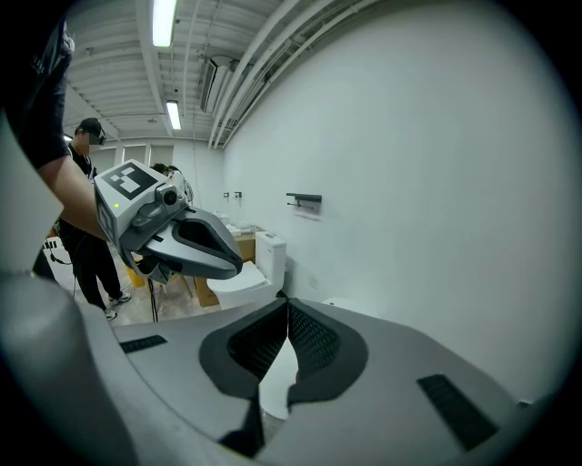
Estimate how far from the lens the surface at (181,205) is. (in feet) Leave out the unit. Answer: 0.5
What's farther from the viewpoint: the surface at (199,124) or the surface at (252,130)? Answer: surface at (199,124)
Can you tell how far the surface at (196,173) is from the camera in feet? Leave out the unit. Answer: 12.0
